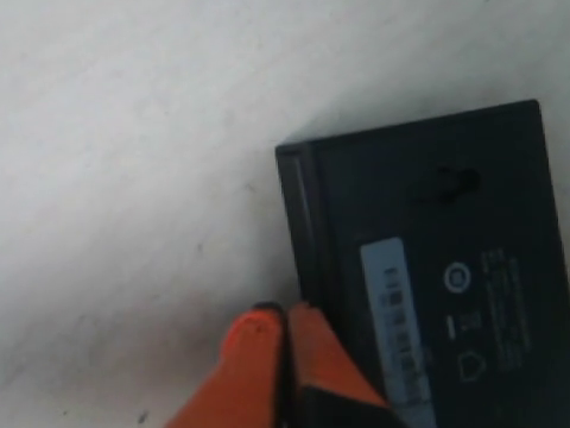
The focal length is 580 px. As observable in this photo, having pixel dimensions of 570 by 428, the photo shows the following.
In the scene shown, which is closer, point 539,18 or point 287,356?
point 287,356

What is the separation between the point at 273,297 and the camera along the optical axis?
0.428 ft

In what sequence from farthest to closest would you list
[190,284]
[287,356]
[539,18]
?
[539,18], [190,284], [287,356]

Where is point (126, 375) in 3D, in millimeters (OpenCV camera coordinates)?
(-32, 33, 121)

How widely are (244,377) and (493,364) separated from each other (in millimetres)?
55

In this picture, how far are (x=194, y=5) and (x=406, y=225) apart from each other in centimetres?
6.3

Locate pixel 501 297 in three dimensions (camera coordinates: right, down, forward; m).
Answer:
(0.043, 0.016, 0.117)

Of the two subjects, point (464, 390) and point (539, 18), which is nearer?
point (464, 390)

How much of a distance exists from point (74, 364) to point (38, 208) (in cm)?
3.2

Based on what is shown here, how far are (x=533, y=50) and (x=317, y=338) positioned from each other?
3.85 inches

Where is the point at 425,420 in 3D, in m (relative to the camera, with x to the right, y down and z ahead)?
(0.026, 0.038, 0.112)

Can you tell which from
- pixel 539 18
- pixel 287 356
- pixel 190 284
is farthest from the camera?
pixel 539 18

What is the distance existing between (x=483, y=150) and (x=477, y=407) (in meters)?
0.050

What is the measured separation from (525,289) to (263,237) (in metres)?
0.055

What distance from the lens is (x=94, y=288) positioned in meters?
0.119

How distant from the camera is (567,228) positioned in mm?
155

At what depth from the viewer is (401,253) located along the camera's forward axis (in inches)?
4.34

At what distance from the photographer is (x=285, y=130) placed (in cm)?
12.9

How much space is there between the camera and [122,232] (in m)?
0.120

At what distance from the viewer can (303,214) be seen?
11.4cm

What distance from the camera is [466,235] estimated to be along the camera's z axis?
0.114 meters

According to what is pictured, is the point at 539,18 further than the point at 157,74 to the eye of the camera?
Yes

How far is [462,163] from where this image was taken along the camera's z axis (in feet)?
0.374
